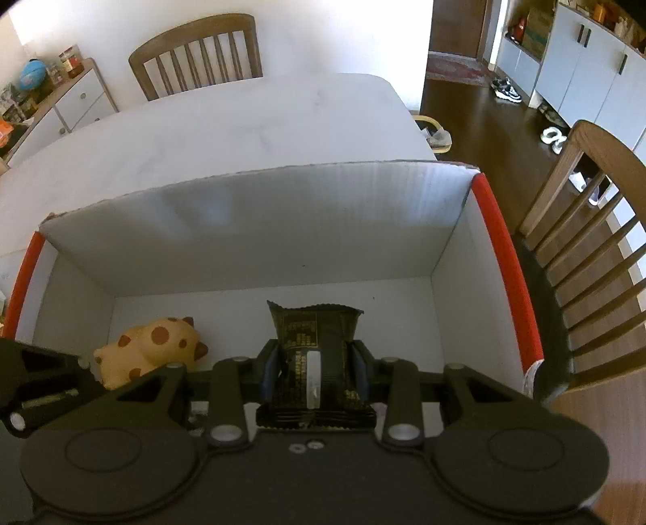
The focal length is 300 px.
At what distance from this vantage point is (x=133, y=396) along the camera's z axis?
0.068 m

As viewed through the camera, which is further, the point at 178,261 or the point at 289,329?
the point at 178,261

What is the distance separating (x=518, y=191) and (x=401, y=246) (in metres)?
1.488

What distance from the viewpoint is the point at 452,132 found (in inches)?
57.06

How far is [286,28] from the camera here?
0.768 metres

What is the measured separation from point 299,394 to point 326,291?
4.25 inches

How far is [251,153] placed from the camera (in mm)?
306

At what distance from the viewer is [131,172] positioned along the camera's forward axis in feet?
1.045

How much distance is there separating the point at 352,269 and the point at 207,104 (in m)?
0.356

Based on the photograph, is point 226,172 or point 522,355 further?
point 226,172

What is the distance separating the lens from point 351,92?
1.168 feet

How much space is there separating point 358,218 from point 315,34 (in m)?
1.024

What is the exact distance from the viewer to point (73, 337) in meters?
0.168

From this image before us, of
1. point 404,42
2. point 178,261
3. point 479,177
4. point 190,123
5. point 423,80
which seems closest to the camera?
point 479,177

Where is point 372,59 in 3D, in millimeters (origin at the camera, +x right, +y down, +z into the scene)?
(206, -791, 880)

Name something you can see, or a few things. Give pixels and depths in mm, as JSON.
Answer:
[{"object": "white table", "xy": [202, 133], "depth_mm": 336}, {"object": "black snack packet", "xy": [313, 355], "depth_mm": 125}, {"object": "box", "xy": [259, 226], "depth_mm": 161}]

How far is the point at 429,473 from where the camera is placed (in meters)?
0.045

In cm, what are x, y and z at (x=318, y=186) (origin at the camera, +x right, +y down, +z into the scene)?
(0.1, -4.2, 13.8)
